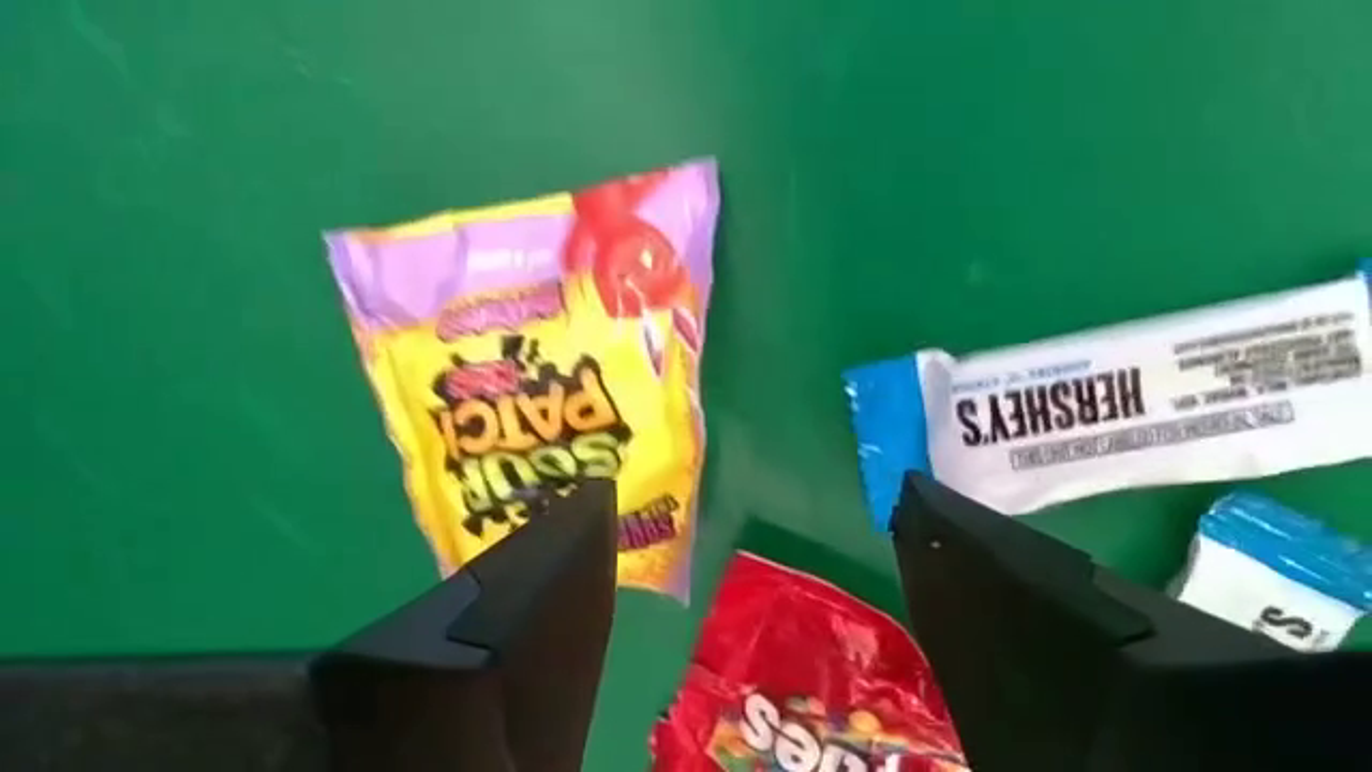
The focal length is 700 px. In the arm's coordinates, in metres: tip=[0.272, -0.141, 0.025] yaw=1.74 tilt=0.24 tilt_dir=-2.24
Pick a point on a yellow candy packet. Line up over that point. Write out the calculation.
Yellow candy packet: pixel (526, 303)
Where the gripper would land: (777, 451)
Error right in the image ≈ -0.046 m
Error up in the image ≈ 0.030 m
Image right, in the arm's axes = (cos(yaw), sin(yaw)) = (cos(1.74), sin(1.74)) = (-0.168, 0.986)
Image up, in the arm's axes = (-sin(yaw), cos(yaw)) = (-0.986, -0.168)
Move = error right * image right + error up * image up = -0.046 * (-0.168, 0.986) + 0.030 * (-0.986, -0.168) = (-0.022, -0.050) m
Goal = tip + move = (0.272, -0.141) + (-0.022, -0.050) = (0.250, -0.191) m
Distance to move = sqrt((-0.022)^2 + (-0.050)^2) = 0.055 m
Lined up before the move (within 0.02 m)? 0.055 >= 0.02, so no
